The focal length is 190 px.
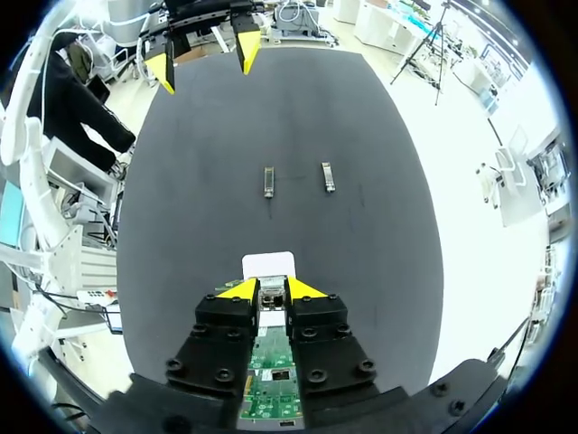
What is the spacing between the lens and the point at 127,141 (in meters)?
1.071

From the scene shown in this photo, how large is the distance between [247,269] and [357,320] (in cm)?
20.1

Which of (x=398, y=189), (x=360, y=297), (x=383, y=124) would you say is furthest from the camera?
(x=383, y=124)

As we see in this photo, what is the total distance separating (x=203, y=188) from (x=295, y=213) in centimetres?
17.0

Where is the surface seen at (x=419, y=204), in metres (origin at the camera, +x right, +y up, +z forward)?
(0.284, 0.012, 0.307)

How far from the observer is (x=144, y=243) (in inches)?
11.72

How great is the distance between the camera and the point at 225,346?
0.222ft

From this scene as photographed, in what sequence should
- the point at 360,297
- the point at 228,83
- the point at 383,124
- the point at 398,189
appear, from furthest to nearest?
the point at 228,83 > the point at 383,124 > the point at 398,189 > the point at 360,297

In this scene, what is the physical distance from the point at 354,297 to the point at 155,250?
0.356 metres

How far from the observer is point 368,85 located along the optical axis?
1.318 ft

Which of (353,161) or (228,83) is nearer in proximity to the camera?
(353,161)

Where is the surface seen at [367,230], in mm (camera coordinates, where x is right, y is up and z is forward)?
(151, -33, 298)

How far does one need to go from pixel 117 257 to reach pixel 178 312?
18.4 cm

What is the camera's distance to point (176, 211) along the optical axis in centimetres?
31.5

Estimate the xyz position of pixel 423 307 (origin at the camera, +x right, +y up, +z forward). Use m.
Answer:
(0.280, -0.188, 0.252)

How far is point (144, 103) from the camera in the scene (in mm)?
1441

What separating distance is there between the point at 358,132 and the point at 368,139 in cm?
2.8

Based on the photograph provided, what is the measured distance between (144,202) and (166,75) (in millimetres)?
297

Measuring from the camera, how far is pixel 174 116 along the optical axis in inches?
15.01

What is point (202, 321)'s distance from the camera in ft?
0.274

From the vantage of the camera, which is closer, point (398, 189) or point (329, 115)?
point (398, 189)

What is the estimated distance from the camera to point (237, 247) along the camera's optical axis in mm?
296
